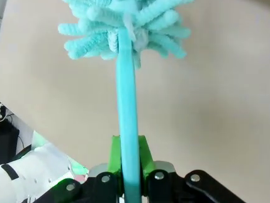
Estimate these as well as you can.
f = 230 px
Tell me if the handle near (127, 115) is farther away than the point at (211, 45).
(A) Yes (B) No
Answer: B
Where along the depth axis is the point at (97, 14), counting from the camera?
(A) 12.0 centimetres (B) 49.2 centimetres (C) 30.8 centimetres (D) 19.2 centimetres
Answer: A
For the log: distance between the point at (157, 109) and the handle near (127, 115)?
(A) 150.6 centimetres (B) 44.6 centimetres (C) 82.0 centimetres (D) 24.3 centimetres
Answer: D
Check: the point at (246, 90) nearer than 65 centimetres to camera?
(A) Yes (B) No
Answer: A
